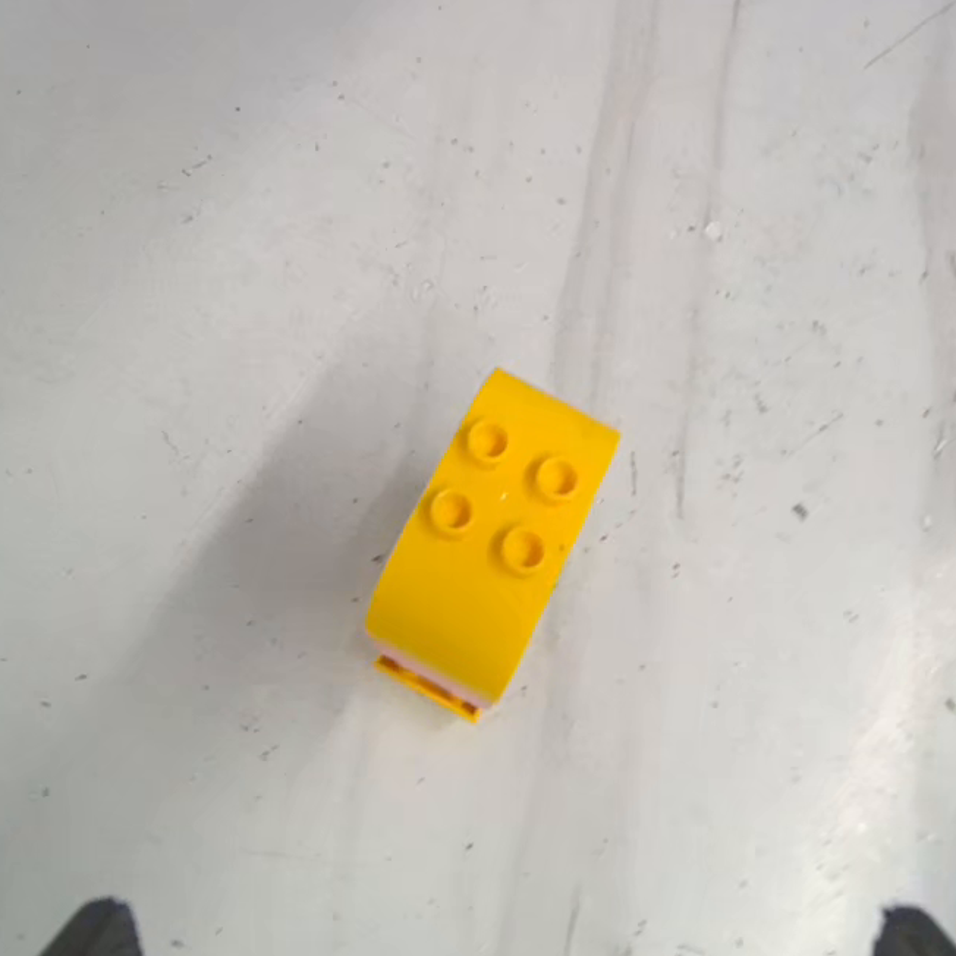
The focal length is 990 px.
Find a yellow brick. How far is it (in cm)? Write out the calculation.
Position in the image: (497, 516)
Edge pixels: (416, 690), (554, 398)
Span in pixels = √((554 - 416)² + (690 - 398)²) = 323 px
Actual span ≈ 6.3 cm
Distance from the camera = focal length · actual span / span in pixels = 990 · 6.3 / 323 = 19.3 cm
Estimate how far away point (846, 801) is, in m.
0.28
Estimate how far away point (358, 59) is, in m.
0.35
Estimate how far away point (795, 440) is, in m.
0.32
